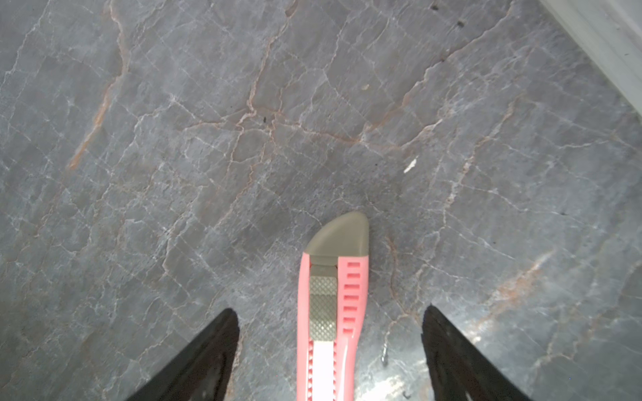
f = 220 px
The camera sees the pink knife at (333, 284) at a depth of 10.9 cm.
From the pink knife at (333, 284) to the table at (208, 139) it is 10.7 cm.
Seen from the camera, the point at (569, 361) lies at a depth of 10.5 cm.
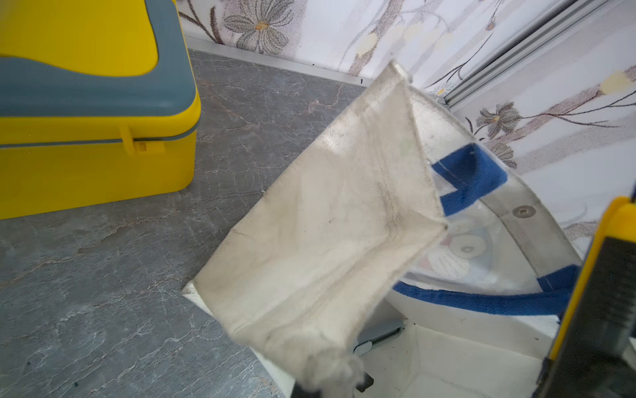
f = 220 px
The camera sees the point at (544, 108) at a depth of 53.0 cm.
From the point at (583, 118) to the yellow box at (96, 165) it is 81.4 cm.
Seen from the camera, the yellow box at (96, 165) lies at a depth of 15.1 cm.
